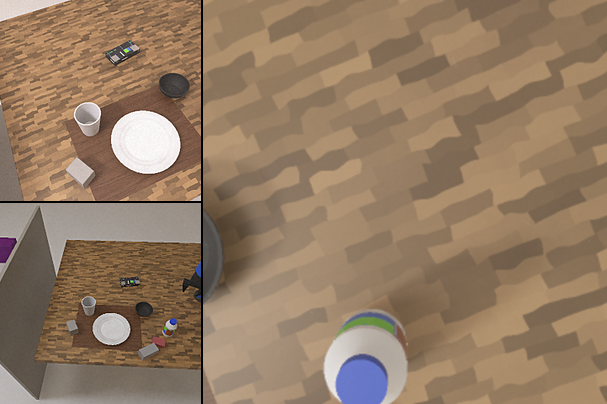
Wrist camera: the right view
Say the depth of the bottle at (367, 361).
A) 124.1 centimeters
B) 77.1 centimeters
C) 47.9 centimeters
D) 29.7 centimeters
D) 29.7 centimeters
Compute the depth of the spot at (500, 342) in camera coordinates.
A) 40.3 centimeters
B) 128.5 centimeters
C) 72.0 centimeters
A) 40.3 centimeters
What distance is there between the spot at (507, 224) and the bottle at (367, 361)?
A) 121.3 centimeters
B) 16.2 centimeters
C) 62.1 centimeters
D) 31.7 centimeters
B) 16.2 centimeters
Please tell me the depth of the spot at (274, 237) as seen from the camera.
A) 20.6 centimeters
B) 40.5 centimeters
B) 40.5 centimeters
